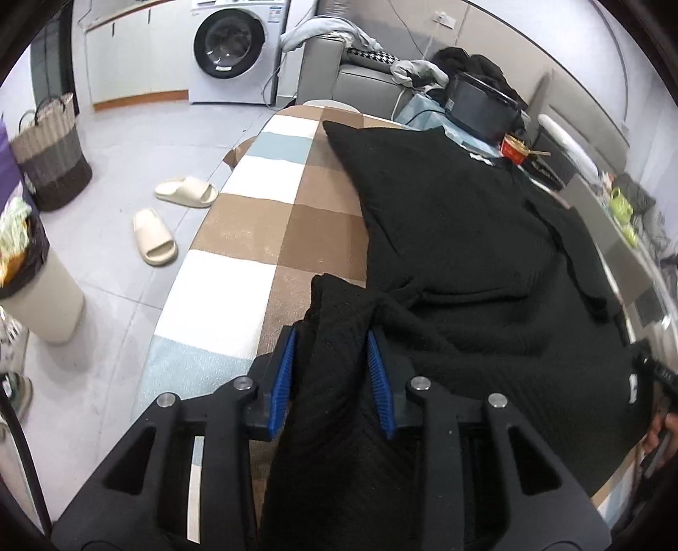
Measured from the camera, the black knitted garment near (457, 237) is 22.6 centimeters away.
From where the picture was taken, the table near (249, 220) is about 21.1 centimeters away.
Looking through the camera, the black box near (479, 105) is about 79.2 centimeters away.
